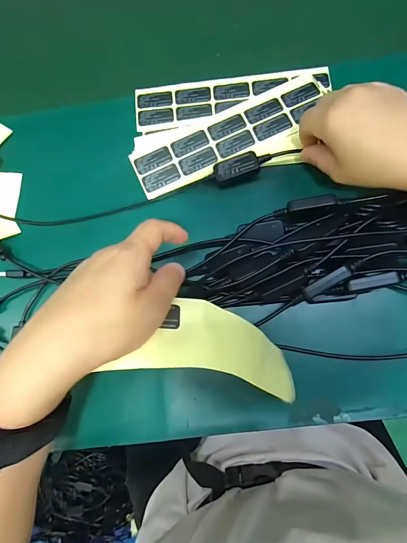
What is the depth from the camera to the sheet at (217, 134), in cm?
31.9
